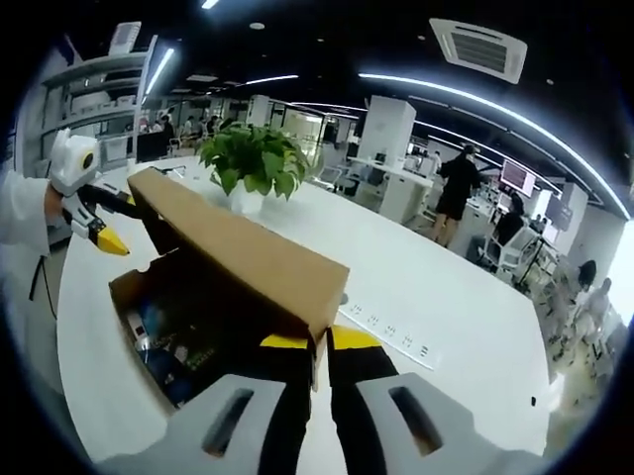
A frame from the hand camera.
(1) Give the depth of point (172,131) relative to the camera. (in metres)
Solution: 4.19 m.
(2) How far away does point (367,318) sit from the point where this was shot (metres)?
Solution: 0.38 m.
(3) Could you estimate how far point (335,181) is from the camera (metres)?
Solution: 3.02 m.
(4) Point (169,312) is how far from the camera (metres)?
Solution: 0.24 m.
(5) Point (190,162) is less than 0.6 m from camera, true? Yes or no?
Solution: No.
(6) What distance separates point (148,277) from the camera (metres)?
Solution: 0.26 m.
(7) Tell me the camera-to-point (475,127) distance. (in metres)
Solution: 3.74 m.
